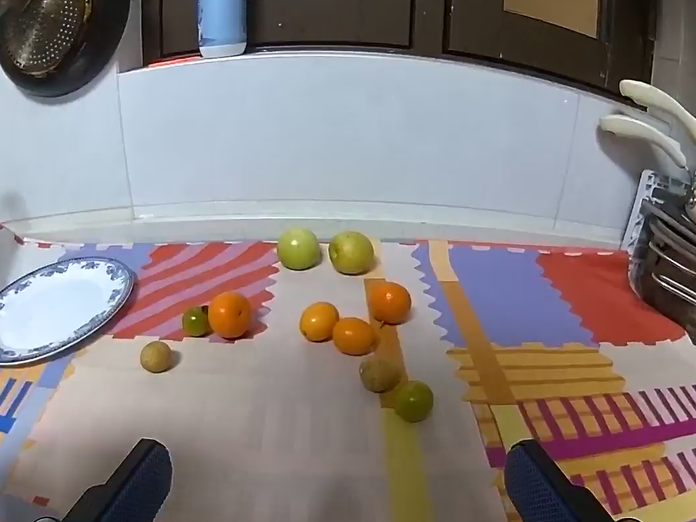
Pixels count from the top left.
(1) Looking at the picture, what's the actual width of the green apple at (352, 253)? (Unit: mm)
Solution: 51mm
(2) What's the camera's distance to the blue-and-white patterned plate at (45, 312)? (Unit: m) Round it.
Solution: 0.38m
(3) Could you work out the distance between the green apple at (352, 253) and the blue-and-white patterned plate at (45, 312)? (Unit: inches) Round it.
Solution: 14in
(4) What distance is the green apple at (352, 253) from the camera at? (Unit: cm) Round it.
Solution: 44cm
